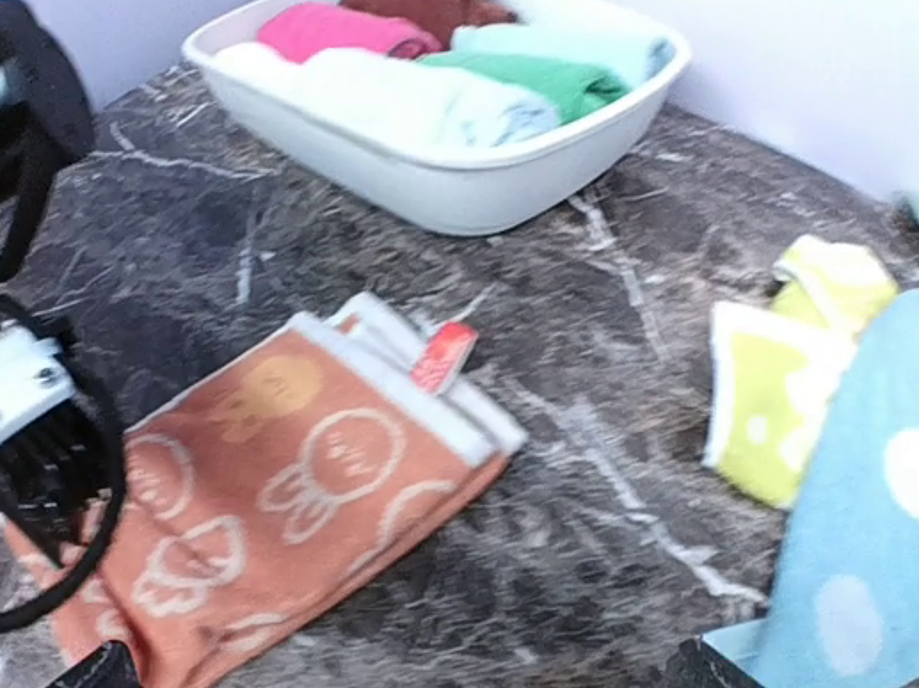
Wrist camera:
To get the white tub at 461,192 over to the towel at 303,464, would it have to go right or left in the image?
left
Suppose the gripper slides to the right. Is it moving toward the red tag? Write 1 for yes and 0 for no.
1
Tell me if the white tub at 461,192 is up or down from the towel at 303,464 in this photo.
up
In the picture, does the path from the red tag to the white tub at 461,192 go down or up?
up
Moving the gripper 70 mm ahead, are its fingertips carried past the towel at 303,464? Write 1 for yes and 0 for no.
0
